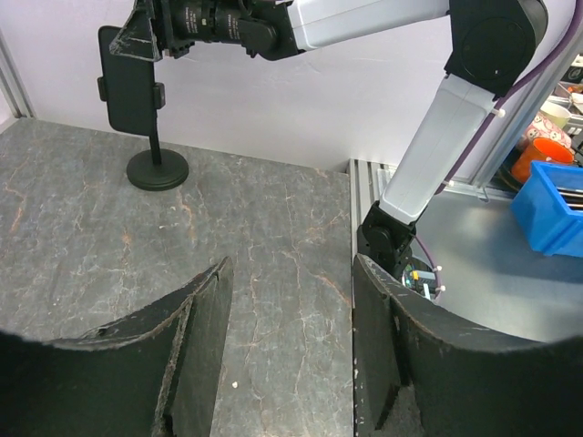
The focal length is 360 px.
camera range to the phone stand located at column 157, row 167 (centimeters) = 67.1
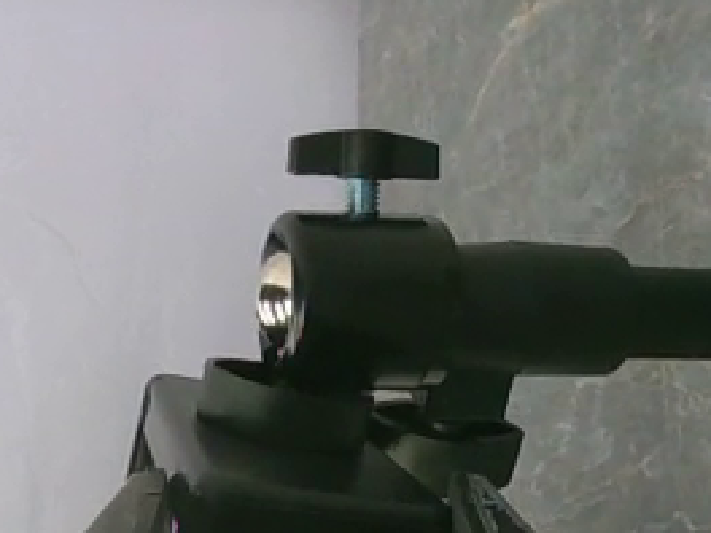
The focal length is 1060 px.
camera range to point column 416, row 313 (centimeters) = 16.0
